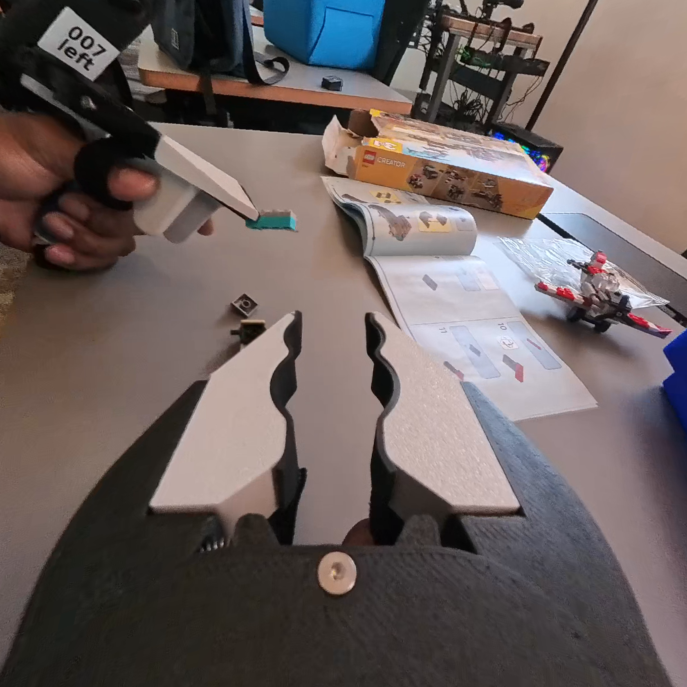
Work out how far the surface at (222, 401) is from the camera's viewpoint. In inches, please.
Depth: 3.4 in.

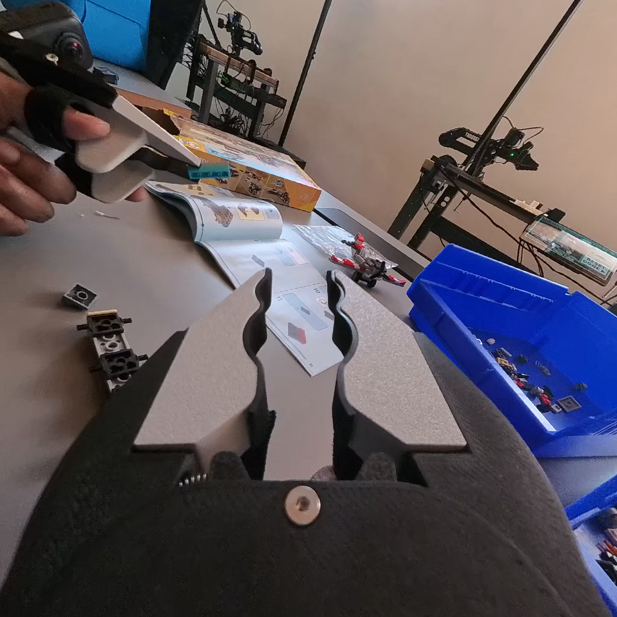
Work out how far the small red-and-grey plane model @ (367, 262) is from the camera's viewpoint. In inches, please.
Depth: 15.3 in.

